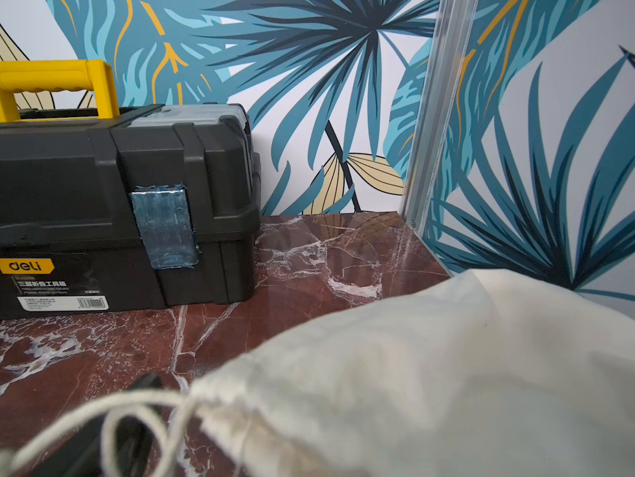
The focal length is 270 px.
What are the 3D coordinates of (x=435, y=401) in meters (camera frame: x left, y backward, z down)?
(-0.036, -0.089, 0.047)

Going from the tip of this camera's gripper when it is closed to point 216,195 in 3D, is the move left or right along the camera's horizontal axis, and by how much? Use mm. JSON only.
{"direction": "left", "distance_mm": 80}

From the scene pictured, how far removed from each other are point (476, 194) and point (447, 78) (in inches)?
6.73

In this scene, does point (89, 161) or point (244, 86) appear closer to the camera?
point (89, 161)

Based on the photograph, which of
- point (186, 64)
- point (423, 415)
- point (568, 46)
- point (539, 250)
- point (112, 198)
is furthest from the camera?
point (186, 64)

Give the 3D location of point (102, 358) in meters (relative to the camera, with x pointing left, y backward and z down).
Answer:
(0.209, -0.238, 0.109)

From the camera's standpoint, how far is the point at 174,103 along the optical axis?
0.396 meters

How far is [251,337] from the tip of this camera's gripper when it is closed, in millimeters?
191

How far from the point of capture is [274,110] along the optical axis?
0.429 meters

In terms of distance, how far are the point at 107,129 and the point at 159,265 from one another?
11.9cm

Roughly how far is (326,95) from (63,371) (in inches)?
18.27

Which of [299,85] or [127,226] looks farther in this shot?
[299,85]

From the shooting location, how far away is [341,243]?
425 mm

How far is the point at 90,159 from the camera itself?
19.8 cm

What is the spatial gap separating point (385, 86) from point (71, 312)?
1.702 feet

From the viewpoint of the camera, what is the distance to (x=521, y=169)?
13.09 inches

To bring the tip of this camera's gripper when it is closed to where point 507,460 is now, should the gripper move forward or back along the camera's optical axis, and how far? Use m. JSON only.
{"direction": "back", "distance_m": 0.029}

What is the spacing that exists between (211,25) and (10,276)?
376 millimetres

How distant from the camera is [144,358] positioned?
0.793ft

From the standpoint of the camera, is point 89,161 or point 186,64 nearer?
point 89,161

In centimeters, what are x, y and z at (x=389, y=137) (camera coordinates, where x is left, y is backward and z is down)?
(-12.2, -48.4, -16.5)

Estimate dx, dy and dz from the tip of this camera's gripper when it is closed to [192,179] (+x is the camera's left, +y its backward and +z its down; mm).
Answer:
(96, -121, -96)

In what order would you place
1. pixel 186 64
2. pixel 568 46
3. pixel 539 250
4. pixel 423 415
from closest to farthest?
pixel 423 415, pixel 568 46, pixel 539 250, pixel 186 64

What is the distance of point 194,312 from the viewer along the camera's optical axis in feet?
0.958

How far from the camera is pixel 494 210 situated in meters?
0.375

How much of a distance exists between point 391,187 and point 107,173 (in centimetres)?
45.5

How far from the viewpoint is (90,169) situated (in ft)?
0.658
